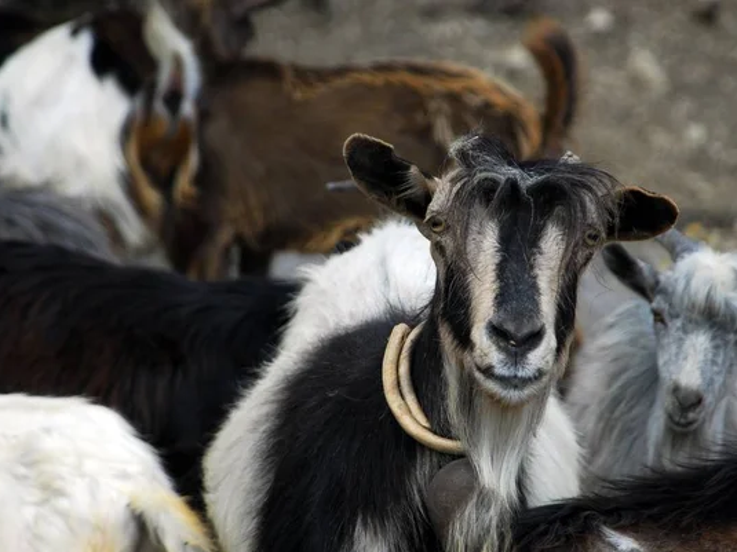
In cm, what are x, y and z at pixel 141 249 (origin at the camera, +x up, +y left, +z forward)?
(11, 98, 1280)

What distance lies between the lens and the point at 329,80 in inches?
508

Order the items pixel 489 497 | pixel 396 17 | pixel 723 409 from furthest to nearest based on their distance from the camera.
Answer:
pixel 396 17, pixel 723 409, pixel 489 497

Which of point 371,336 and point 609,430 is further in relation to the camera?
point 609,430

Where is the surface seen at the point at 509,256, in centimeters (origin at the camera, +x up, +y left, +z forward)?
(4, -29, 616)

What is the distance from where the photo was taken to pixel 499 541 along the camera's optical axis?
6390mm

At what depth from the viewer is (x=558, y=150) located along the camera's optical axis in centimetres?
1212

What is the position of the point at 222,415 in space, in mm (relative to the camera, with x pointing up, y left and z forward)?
(-415, 436, 8876)

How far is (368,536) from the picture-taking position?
648cm

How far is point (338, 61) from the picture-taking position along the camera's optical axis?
59.2 ft

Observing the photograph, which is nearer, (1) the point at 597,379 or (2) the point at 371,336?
(2) the point at 371,336

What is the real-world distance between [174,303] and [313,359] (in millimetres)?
1826

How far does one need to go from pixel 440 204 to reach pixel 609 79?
12.1 m

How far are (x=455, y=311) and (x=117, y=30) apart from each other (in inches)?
276

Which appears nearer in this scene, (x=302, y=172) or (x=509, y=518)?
(x=509, y=518)

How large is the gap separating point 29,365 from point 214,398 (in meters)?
0.61

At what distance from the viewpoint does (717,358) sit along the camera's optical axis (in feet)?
27.4

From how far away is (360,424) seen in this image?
6.72 metres

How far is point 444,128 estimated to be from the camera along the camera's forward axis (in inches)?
488

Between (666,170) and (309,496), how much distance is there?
1059 cm

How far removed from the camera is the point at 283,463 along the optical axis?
7004 millimetres

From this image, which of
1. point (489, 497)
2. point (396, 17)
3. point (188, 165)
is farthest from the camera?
point (396, 17)

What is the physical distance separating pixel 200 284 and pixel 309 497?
2793 mm
